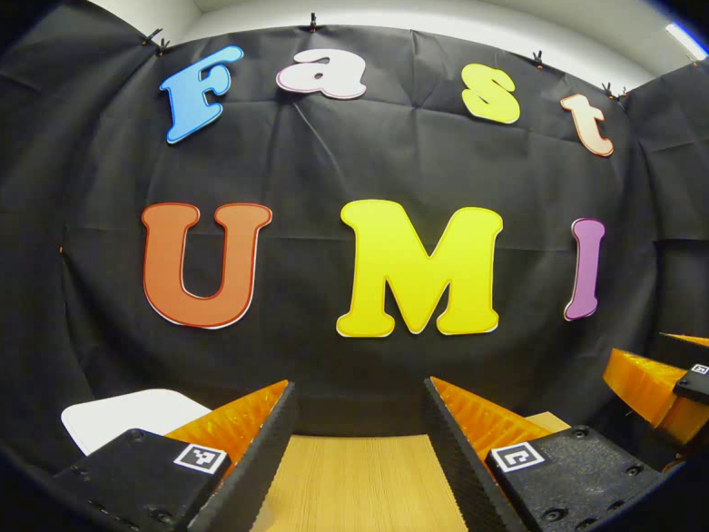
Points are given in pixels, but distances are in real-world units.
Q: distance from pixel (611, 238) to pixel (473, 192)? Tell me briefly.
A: approx 445 mm
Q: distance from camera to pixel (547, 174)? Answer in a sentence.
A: That's 580 mm.
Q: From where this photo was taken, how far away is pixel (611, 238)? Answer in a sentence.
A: The depth is 549 mm.
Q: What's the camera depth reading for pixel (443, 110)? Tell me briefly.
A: 581 mm or so.
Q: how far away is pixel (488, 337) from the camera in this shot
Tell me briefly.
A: Estimated at 549 mm.
